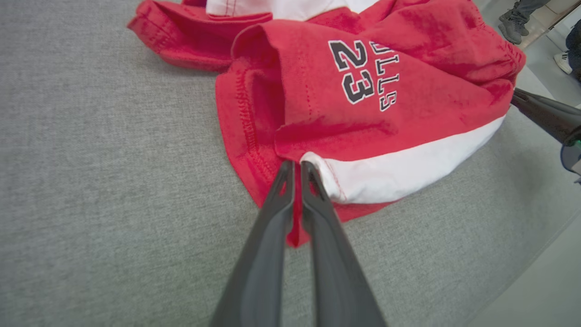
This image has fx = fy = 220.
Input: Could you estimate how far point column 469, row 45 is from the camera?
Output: 167 millimetres
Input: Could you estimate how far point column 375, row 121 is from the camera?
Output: 144 millimetres
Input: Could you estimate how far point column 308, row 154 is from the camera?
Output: 123 millimetres
